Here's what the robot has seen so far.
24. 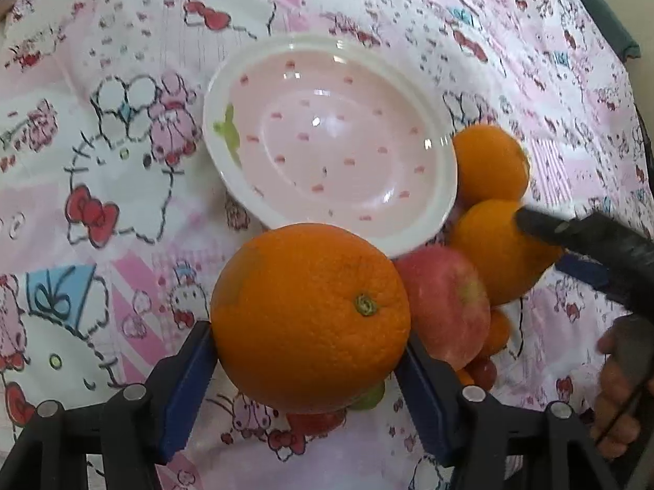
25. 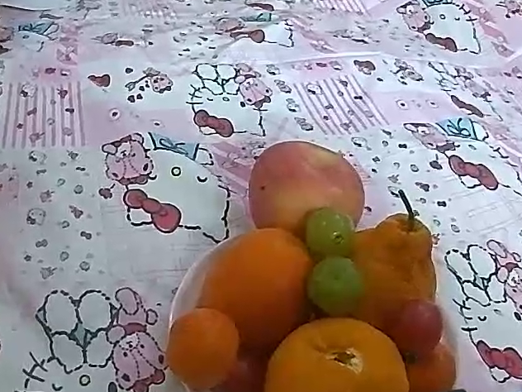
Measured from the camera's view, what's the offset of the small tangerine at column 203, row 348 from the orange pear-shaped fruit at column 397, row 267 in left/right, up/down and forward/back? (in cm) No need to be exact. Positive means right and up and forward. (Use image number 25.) (-12, -4, -2)
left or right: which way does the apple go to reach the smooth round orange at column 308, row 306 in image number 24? left
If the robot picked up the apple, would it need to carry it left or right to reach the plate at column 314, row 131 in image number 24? left
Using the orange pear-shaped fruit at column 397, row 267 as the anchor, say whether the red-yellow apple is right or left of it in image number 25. left
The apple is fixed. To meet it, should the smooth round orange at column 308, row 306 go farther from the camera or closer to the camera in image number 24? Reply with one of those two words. farther
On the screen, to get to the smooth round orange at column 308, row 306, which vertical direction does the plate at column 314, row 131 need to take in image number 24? down
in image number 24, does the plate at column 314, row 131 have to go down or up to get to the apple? down
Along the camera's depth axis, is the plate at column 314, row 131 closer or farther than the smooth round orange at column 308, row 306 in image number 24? farther
